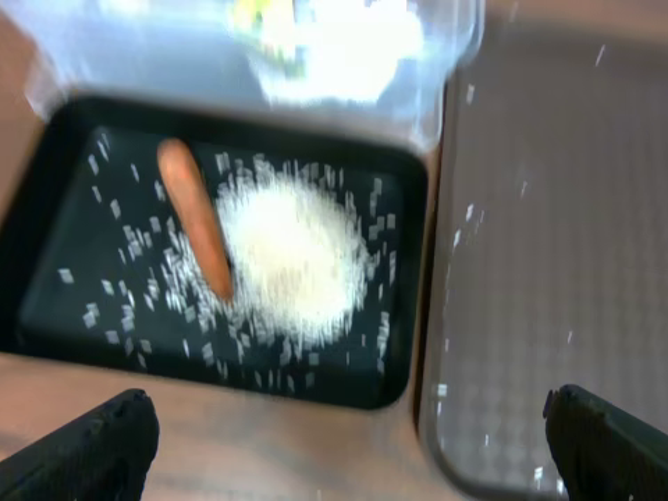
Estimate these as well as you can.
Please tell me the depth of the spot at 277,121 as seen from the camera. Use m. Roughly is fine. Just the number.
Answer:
0.33
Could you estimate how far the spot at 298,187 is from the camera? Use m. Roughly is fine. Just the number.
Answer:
0.35
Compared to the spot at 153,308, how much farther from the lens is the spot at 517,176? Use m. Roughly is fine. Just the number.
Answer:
0.05
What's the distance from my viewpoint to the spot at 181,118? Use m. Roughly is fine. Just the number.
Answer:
0.33
